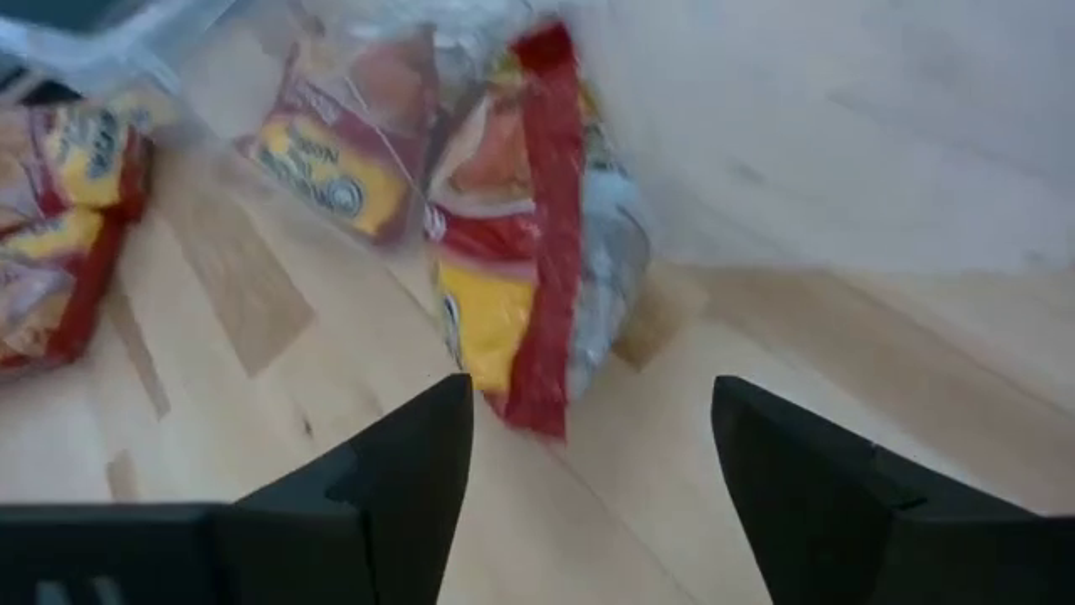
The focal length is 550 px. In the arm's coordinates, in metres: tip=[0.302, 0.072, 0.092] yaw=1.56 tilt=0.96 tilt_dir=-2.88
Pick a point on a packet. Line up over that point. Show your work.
Packet: at (57, 254)
Where the gripper would land: (677, 499)
Offset right in the image ≈ -0.360 m
Offset up in the image ≈ 0.163 m
Image right, in the arm's axes = (cos(yaw), sin(yaw)) = (cos(1.56), sin(1.56)) = (0.011, 1.000)
Image up, in the arm's axes = (-sin(yaw), cos(yaw)) = (-1.000, 0.011)
Move = offset right × image right + offset up × image up = -0.360 × (0.011, 1.000) + 0.163 × (-1.000, 0.011) = (-0.167, -0.358) m
New position = tip + move = (0.302, 0.072) + (-0.167, -0.358) = (0.135, -0.286) m
Distance to move = √((-0.167)² + (-0.358)²) = 0.395 m
Already lined up (within 0.02 m)? 0.395 ≥ 0.02, so no
